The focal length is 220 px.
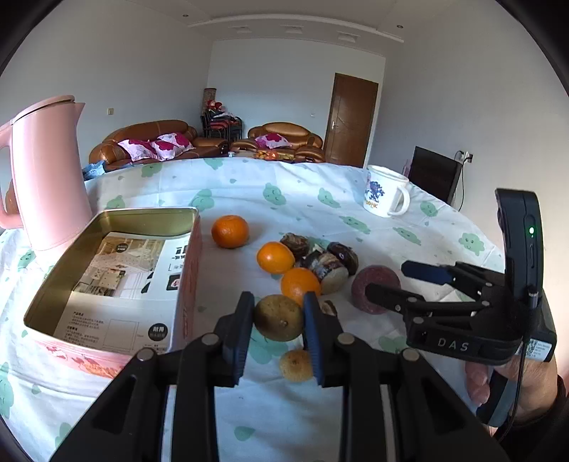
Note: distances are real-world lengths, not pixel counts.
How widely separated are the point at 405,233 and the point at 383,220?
0.057m

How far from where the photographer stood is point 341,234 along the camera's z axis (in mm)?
339

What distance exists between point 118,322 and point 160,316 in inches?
1.73

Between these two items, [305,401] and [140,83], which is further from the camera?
[140,83]

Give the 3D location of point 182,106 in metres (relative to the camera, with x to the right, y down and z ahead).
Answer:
(-1.732, -2.459, 3.072)

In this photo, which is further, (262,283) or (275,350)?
(262,283)

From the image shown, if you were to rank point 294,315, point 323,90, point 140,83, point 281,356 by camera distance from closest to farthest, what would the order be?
point 294,315, point 281,356, point 140,83, point 323,90

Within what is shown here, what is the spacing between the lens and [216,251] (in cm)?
26.5

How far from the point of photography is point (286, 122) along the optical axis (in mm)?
3575

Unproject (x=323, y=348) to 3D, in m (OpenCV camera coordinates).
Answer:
(0.017, 0.040, 0.074)

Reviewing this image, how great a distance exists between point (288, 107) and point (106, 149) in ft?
10.865

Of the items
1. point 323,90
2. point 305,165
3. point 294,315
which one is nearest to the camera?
point 294,315

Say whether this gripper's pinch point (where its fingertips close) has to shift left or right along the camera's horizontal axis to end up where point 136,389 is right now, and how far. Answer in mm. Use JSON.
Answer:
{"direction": "left", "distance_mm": 45}

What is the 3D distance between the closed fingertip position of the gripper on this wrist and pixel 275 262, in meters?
0.098

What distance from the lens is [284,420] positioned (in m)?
0.111

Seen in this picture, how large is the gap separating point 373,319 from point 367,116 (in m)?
4.531

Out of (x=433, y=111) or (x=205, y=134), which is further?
(x=205, y=134)

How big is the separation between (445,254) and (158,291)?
0.463 meters

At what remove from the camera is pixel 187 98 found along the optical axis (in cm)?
313.3

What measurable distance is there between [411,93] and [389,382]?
3.545m

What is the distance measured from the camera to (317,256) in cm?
22.2

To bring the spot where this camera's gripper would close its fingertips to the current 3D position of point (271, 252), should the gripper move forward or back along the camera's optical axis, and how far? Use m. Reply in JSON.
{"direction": "forward", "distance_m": 0.099}

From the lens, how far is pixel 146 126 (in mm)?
2235

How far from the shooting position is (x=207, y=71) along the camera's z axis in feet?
11.014

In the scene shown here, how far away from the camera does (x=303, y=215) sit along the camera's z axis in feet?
1.217

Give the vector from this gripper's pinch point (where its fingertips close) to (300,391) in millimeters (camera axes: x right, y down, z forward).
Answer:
(16, 74, 1)

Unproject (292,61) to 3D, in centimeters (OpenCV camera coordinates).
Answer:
(28.1, -354.0, 313.4)
